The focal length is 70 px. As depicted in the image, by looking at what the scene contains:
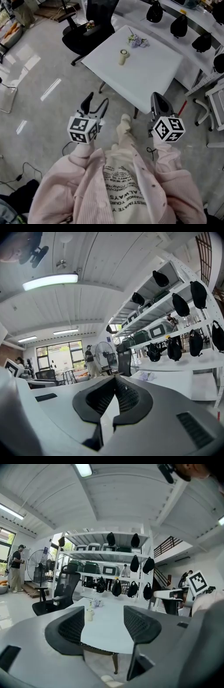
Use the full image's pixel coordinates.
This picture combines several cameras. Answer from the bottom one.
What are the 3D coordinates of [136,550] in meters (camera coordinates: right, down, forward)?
(0.635, -0.645, 1.618)

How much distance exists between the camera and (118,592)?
0.99 m

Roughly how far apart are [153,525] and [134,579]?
1865mm

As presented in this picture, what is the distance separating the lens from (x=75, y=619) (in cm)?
6.4

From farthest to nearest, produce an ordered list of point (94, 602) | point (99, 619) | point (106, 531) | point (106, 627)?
point (106, 531) → point (94, 602) → point (99, 619) → point (106, 627)

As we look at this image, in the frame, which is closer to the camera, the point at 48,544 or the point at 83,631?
the point at 83,631

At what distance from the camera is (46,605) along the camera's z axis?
0.64 meters

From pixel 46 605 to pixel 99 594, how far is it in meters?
0.95

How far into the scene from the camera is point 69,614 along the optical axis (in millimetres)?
57

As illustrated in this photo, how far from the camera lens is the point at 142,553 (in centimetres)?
158.6

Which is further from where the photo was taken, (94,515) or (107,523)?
(107,523)

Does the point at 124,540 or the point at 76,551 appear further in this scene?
the point at 124,540

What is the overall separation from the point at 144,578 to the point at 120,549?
85.4 cm

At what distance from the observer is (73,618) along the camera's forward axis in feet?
0.19

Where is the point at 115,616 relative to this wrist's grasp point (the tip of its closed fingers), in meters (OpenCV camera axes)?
(0.045, 0.320, 0.438)

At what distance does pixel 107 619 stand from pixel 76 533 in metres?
1.64

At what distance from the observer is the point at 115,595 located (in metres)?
1.02

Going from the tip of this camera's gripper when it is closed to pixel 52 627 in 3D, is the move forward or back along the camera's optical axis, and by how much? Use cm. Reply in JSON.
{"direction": "back", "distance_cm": 7.7}

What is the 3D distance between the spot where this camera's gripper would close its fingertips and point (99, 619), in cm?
48.4

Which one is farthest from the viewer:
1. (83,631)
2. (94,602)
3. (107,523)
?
(107,523)

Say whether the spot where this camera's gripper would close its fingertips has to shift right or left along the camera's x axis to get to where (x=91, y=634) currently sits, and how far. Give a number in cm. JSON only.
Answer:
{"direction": "left", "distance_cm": 10.5}

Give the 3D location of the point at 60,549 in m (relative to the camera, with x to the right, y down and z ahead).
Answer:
(-1.189, -0.639, 1.208)

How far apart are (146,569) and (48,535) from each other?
4098 mm

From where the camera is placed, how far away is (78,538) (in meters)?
1.32

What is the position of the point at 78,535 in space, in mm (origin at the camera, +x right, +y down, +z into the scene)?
(-704, -894, 1195)

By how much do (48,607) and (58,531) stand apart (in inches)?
116.04

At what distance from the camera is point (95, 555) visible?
1.34 m
